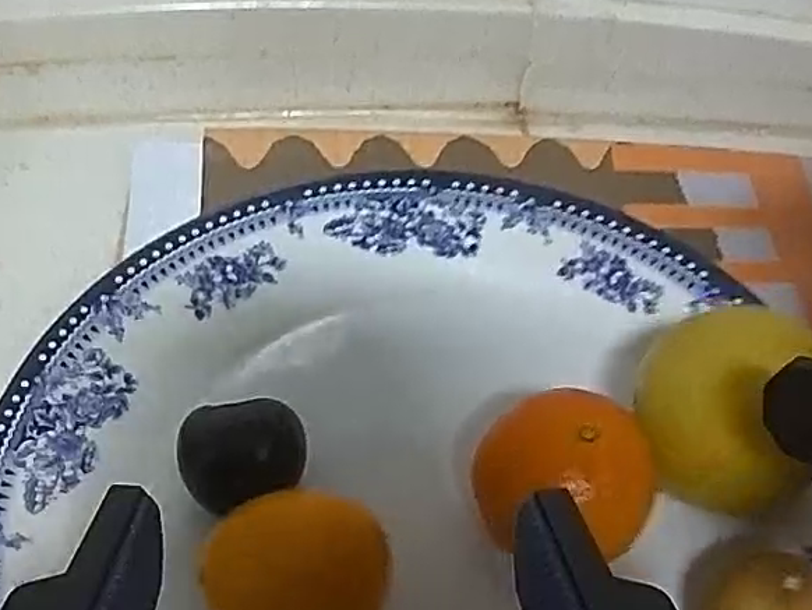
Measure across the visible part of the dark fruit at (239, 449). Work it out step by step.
Real size ≈ 2.8 cm
Endpoints: (180, 474), (301, 424)
Apparent size = sqrt((301 - 180)^2 + (474 - 424)^2) = 131 px
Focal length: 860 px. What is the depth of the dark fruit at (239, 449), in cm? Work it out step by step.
Distance = focal length * real size / apparent size = 860 * 2.8 / 131 = 18.4 cm
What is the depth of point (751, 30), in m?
0.276
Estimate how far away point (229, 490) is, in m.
0.175
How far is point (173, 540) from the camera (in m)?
0.180
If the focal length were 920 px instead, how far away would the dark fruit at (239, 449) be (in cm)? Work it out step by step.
Distance = focal length * real size / apparent size = 920 * 2.8 / 131 = 19.7 cm
